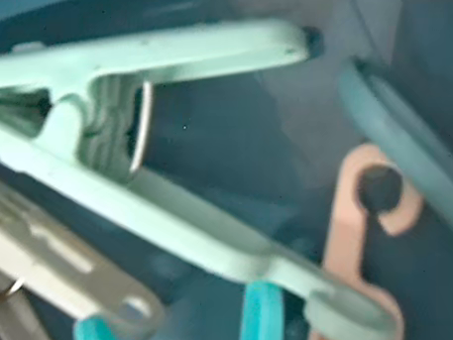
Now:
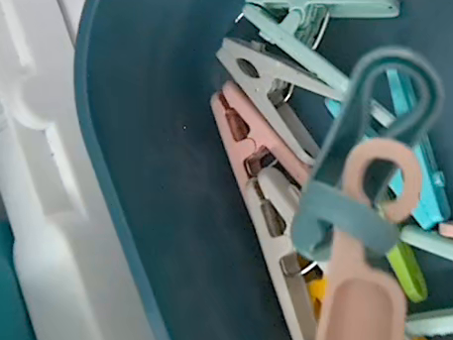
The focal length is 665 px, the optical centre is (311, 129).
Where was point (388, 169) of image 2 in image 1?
moved
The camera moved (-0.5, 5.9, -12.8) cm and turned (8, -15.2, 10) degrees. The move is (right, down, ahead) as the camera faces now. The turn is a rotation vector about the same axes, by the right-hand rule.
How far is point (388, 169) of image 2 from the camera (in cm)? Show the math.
In image 1: it moved, so can't triangulate
Depth ≈ 11.4 cm
